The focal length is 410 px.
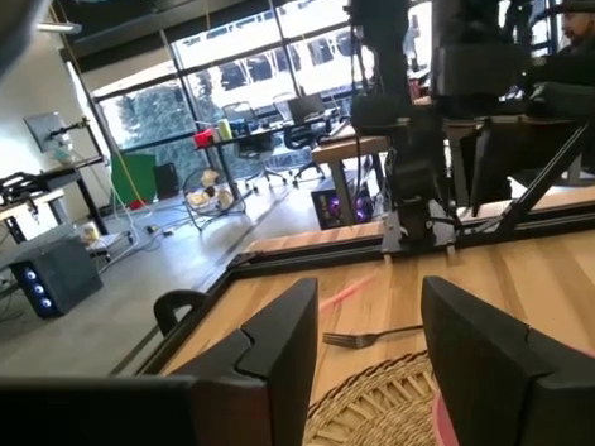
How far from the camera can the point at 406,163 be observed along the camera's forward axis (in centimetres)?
62.3

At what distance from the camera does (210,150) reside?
4.329 metres

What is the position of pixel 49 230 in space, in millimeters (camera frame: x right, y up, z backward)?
(-1999, -63, -3498)

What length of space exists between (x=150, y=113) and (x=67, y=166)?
1.273 meters

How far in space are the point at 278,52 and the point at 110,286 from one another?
108.99 inches

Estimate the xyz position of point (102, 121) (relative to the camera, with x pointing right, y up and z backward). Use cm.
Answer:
(-215.3, 112.7, -476.6)

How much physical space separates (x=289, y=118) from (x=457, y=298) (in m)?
4.029

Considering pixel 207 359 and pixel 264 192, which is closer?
pixel 207 359

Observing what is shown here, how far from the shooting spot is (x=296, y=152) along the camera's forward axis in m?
4.188

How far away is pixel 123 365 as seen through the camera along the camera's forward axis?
2203 millimetres

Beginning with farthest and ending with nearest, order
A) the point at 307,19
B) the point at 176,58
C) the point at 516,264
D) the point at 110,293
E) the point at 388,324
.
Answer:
1. the point at 176,58
2. the point at 307,19
3. the point at 110,293
4. the point at 516,264
5. the point at 388,324

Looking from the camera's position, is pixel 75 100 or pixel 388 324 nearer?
pixel 388 324

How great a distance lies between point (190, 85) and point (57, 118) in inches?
53.23

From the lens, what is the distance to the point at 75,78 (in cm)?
443.6

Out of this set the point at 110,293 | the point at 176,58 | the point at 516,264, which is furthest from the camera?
the point at 176,58

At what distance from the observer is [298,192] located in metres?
4.301

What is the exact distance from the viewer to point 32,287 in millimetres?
3063

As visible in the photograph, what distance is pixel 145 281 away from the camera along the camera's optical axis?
3.294 meters

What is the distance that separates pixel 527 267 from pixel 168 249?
11.839 ft

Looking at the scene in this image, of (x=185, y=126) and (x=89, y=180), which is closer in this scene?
(x=89, y=180)

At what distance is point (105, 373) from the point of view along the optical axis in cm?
218.6

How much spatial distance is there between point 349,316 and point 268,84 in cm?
417.4

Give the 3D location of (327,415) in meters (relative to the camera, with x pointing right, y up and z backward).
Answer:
(0.032, -0.197, -0.416)
